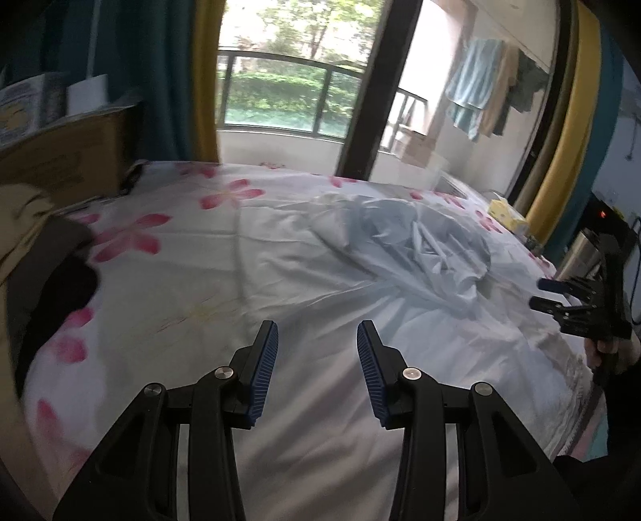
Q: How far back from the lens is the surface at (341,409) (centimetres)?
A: 15.1 cm.
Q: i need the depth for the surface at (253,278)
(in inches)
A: Roughly 8.6 in from the viewpoint.
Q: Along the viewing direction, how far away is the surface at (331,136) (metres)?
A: The depth is 1.853 m.
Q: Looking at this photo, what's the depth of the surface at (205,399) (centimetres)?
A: Approximately 6.2 cm.
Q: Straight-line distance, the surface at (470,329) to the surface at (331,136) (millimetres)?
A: The distance is about 1969 mm.
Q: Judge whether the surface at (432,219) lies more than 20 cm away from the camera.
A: yes
